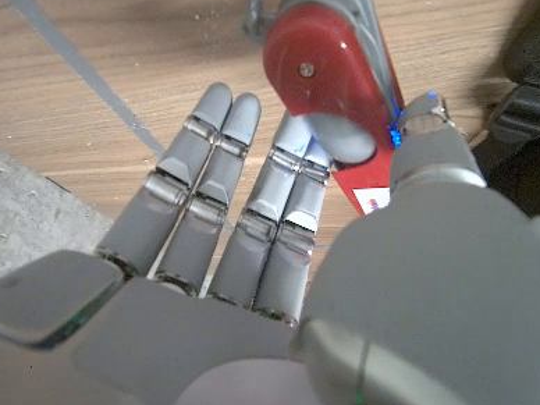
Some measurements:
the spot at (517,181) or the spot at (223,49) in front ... the spot at (223,49)
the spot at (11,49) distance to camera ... 9 in
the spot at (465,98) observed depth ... 9 in
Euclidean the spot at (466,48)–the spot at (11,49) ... 13 in
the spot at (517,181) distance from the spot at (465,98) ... 3 in
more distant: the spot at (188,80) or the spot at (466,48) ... the spot at (188,80)
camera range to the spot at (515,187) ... 10 in
